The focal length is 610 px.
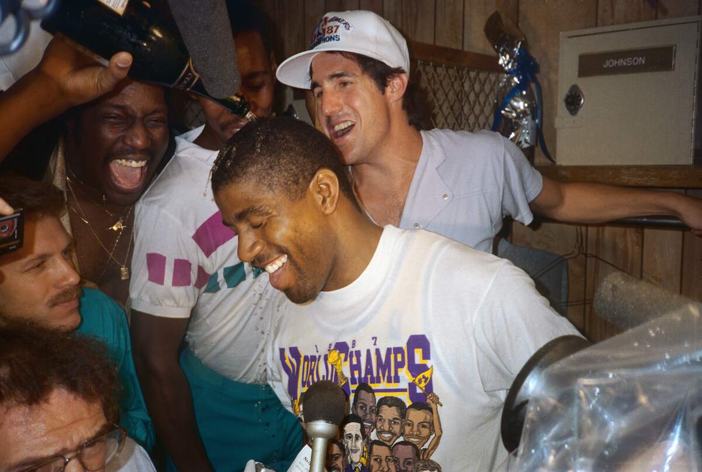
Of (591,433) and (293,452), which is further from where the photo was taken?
(293,452)

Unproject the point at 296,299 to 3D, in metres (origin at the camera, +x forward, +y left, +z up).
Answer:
(1.00, 0.09, -0.10)

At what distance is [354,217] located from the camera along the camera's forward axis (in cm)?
104

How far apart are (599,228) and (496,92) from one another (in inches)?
18.6

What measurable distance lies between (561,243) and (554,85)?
0.45 m

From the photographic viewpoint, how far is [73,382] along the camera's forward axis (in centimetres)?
78

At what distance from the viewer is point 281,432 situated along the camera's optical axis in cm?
120

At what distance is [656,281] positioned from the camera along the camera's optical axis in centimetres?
160

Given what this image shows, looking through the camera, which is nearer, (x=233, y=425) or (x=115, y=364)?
(x=115, y=364)

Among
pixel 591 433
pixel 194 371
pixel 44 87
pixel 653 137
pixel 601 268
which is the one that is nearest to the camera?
pixel 591 433

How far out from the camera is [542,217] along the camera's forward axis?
1512 millimetres

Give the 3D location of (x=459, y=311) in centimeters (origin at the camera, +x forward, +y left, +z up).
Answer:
(96, -17, -12)

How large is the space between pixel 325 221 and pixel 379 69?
0.40m

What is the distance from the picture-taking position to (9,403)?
714mm

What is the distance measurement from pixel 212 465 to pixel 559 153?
3.72ft

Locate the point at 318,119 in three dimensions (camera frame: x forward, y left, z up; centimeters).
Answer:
(121, 6, 23)

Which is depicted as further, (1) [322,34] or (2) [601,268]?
(2) [601,268]

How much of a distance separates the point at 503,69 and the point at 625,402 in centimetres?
127

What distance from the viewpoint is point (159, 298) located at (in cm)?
103

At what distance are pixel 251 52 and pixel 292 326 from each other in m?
0.51

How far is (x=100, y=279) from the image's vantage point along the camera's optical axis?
3.18 ft

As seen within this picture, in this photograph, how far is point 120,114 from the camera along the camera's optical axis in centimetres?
95

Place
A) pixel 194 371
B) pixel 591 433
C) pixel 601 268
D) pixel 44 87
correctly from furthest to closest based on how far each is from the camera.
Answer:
pixel 601 268 > pixel 194 371 > pixel 44 87 > pixel 591 433
